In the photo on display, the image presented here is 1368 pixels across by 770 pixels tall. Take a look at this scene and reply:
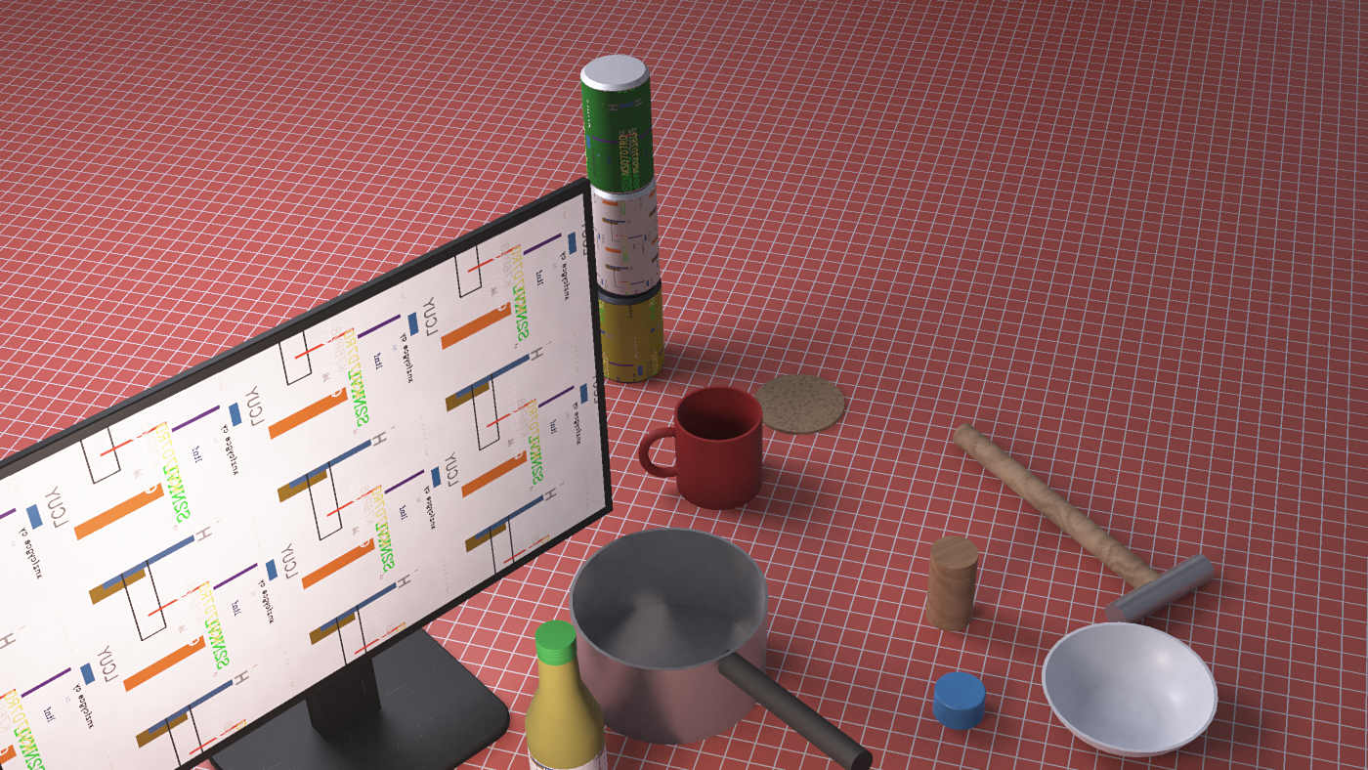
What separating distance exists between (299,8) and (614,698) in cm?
143.9

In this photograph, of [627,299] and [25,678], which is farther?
[627,299]

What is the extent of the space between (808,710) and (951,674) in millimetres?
192

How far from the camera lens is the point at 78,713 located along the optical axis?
4.375ft

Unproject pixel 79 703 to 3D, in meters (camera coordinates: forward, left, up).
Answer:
(1.329, 0.438, -0.230)

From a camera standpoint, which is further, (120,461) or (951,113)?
(951,113)

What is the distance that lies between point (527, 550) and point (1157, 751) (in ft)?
1.82

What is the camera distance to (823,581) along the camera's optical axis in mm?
1703

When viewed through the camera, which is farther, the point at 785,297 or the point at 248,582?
the point at 785,297

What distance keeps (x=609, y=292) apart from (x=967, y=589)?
0.50 meters

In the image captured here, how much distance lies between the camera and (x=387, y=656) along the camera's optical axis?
1631mm

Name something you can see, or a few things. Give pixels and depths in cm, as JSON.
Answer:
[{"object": "pot", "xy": [684, 623], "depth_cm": 166.0}, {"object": "cylinder", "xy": [959, 701], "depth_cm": 155.1}]

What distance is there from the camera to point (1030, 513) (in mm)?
1768

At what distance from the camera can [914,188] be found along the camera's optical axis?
7.281 feet

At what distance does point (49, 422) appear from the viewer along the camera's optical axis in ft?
6.28

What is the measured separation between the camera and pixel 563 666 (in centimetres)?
134.6

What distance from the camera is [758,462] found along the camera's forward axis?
69.95 inches

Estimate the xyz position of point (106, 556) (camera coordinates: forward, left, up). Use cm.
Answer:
(128.3, 40.4, -12.0)
